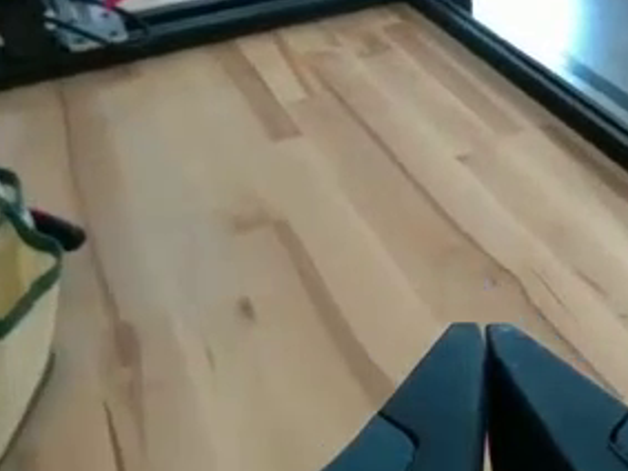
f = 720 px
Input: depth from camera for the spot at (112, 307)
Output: 0.44 m or so.
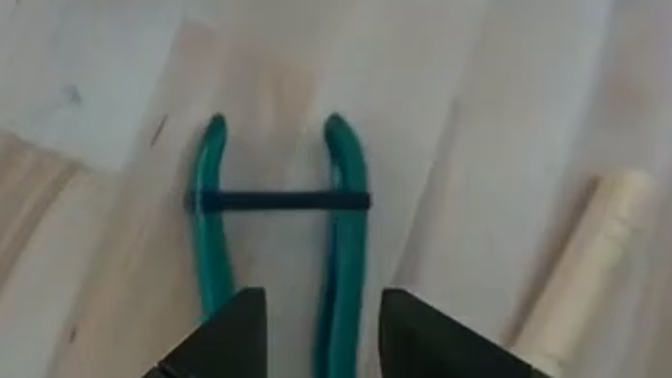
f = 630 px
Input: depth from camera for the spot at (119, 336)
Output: 0.16 m or so.
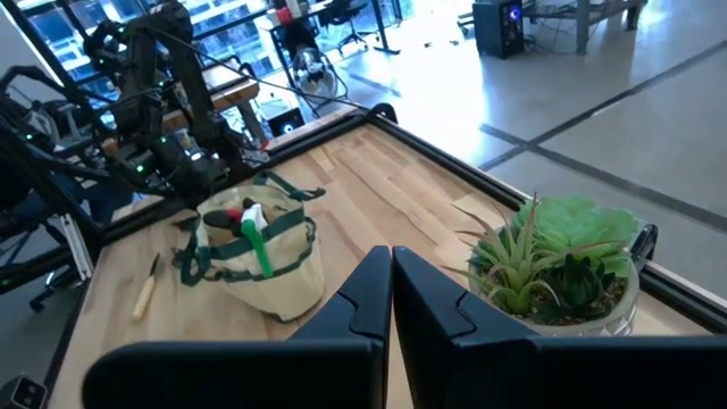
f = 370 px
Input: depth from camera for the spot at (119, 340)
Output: 0.58 m or so.
